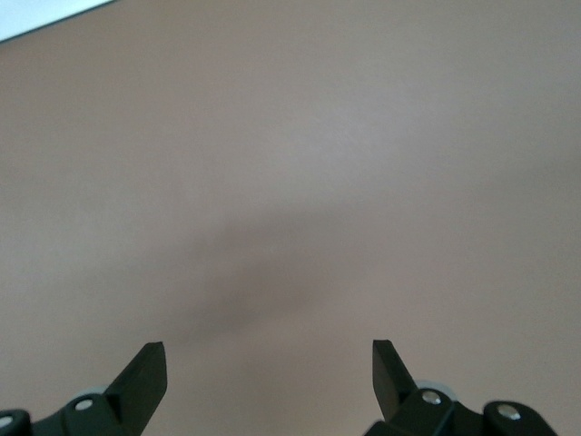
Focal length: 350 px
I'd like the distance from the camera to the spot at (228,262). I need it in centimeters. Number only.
51.5

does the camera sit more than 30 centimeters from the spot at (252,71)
yes

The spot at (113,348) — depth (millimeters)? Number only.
535

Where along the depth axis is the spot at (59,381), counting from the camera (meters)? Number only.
0.543

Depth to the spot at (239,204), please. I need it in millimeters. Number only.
504

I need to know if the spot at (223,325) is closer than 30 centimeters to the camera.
no

